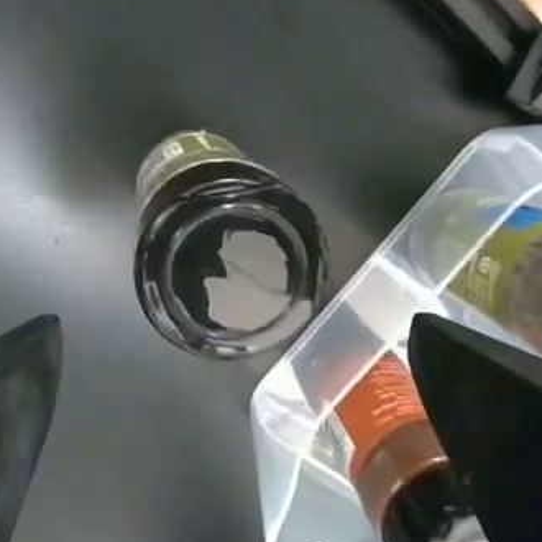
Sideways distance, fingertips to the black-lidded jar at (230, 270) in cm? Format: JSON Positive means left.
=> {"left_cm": 0.3}
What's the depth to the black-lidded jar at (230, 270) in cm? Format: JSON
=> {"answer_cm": 11.7}
